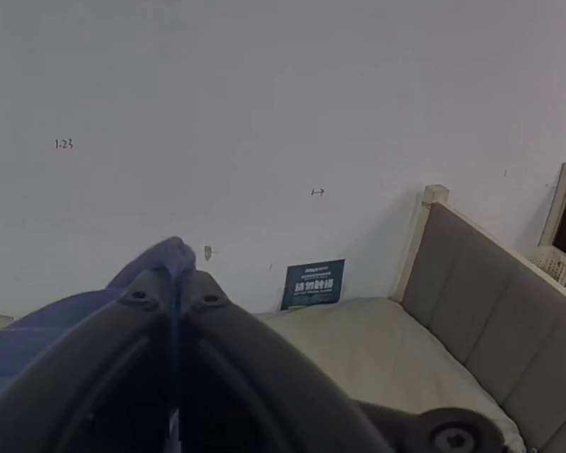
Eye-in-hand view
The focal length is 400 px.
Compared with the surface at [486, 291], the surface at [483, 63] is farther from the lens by 163 mm.
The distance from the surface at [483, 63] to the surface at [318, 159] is 596 mm.
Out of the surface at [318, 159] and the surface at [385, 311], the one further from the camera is the surface at [385, 311].
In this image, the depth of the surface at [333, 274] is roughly 1184 mm.
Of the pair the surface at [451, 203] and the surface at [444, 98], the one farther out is the surface at [451, 203].
